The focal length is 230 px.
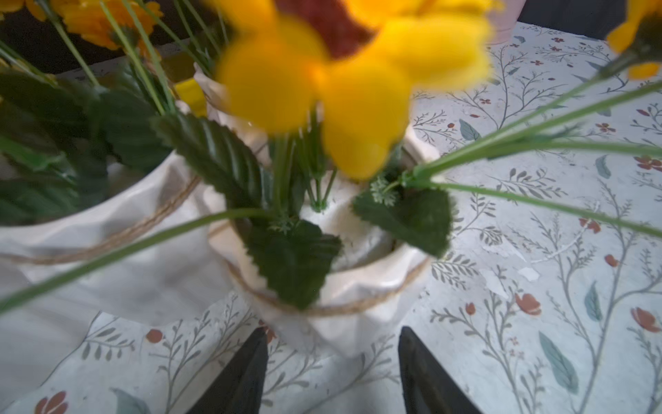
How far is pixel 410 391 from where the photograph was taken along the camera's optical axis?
8.2 centimetres

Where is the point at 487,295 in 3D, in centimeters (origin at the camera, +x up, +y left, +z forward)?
(-4.7, -8.9, 13.2)

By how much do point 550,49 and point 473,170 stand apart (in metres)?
0.291

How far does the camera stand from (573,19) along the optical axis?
15.35 inches

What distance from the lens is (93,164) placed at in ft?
0.272

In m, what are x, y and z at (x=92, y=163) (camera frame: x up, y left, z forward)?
(0.014, 0.085, 0.083)

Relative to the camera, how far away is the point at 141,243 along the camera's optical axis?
0.077 metres

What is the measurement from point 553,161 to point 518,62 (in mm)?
183

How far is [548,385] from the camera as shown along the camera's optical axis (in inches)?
4.25

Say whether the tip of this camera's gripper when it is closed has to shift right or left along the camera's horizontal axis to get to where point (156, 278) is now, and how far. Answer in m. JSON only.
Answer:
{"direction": "left", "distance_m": 0.072}

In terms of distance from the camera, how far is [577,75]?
0.903ft

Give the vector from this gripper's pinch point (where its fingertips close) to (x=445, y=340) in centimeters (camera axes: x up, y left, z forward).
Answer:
(-1.4, -5.9, 2.5)

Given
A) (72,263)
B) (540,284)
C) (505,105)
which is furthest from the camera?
(505,105)

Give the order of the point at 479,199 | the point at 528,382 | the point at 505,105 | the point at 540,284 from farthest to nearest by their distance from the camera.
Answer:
the point at 505,105 > the point at 479,199 > the point at 540,284 > the point at 528,382

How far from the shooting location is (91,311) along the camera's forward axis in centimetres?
12.8

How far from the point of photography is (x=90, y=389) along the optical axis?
0.112 metres

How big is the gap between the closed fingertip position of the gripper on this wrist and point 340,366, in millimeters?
30

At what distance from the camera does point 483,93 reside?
25.8 centimetres

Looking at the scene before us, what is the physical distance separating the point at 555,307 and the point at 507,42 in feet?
1.227

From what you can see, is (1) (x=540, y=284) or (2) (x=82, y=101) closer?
(2) (x=82, y=101)

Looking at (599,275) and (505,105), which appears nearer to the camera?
(599,275)

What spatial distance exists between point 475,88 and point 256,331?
1.027 ft

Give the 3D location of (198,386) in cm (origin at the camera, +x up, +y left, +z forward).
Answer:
(-8.1, 6.4, 11.1)

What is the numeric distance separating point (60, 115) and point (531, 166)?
284 mm

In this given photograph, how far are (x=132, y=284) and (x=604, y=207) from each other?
0.286 metres

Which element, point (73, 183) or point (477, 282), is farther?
point (477, 282)

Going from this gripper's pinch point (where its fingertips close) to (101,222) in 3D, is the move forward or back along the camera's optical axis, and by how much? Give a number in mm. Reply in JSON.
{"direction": "back", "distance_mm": 20}
